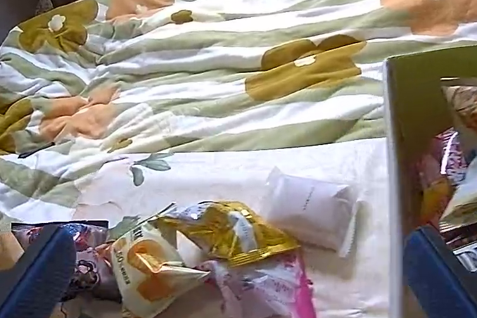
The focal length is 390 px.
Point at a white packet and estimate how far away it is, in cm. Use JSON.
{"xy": [308, 200], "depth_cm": 35.5}
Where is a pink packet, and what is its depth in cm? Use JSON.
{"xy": [267, 289], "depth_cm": 29.3}
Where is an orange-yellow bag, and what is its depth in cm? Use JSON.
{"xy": [146, 270], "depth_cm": 31.1}
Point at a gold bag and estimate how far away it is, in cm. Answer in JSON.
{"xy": [228, 233], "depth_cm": 31.6}
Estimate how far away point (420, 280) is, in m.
0.102
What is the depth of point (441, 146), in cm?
30.2
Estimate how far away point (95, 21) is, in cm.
120.7
